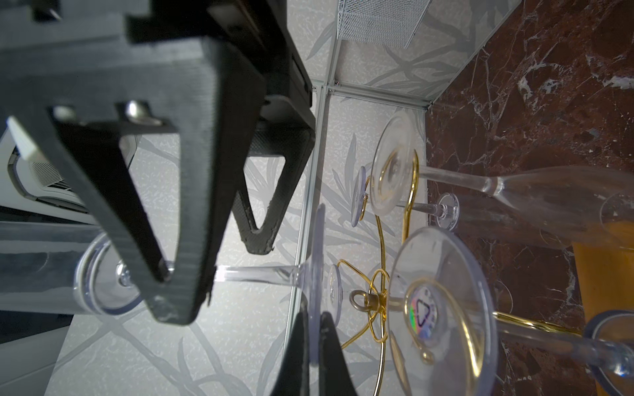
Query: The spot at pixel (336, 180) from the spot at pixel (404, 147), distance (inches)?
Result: approx. 23.7 inches
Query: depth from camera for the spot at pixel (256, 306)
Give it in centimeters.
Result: approx. 62.1 centimeters
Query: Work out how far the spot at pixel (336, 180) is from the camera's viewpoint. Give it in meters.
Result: approx. 0.750 meters
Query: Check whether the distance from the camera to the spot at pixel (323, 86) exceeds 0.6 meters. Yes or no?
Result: yes
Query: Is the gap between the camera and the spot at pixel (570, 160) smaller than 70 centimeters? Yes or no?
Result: yes
